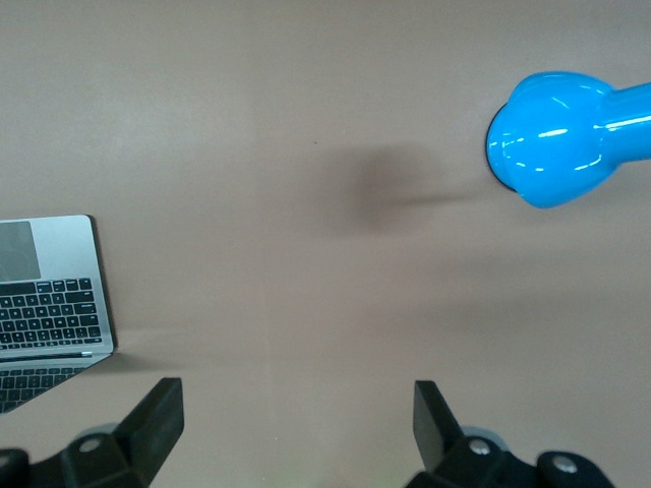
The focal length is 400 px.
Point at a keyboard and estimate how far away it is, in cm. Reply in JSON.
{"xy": [44, 314], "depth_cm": 57.5}
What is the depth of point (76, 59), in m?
0.52
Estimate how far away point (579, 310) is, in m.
0.60
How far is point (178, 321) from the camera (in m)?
0.59
